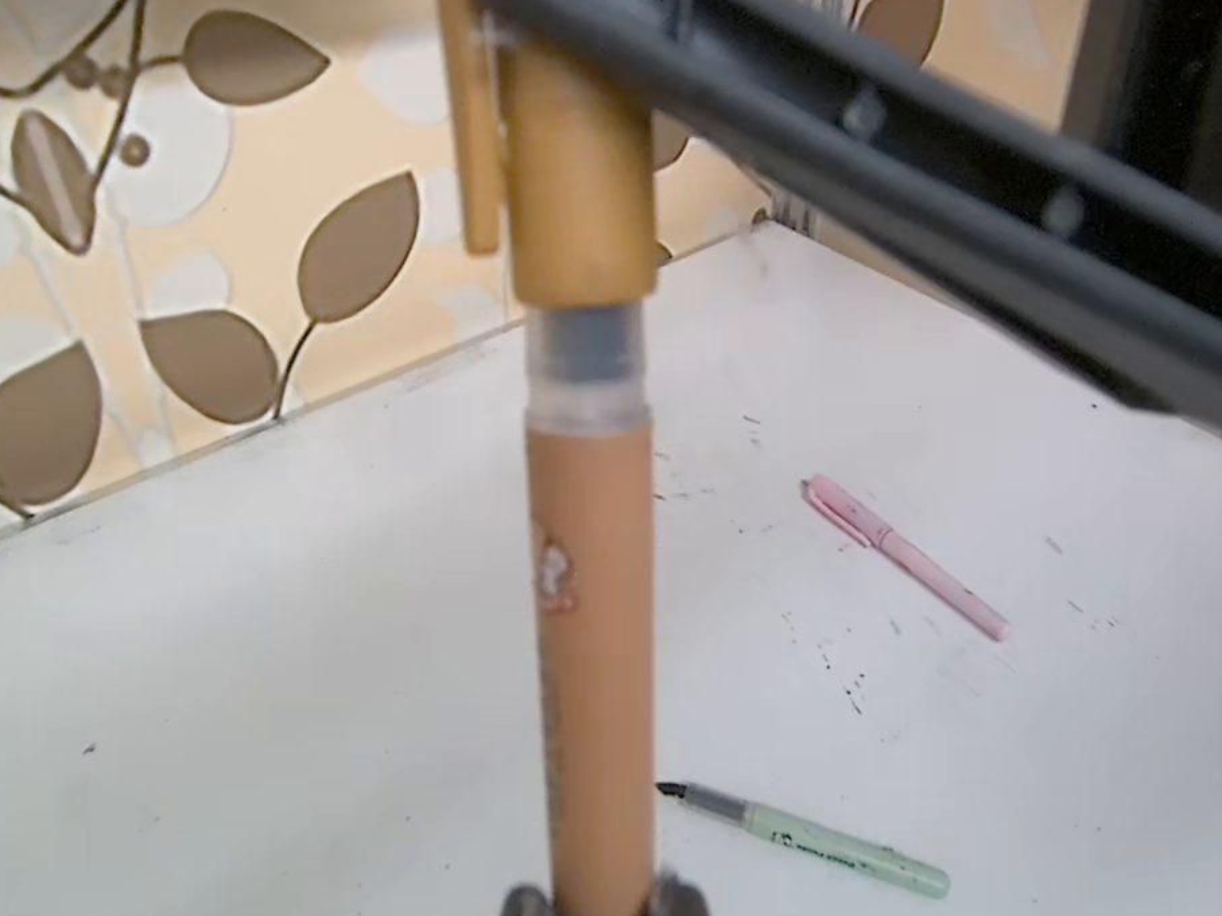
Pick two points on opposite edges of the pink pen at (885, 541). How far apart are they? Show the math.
Actual size ≈ 13.6 cm
Edge pixels: (806, 482), (1008, 634)
Size in pixels = √((1008 − 806)² + (634 − 482)²) = 253 px
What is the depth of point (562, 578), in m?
0.076
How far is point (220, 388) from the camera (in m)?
0.614
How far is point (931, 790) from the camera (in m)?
0.400
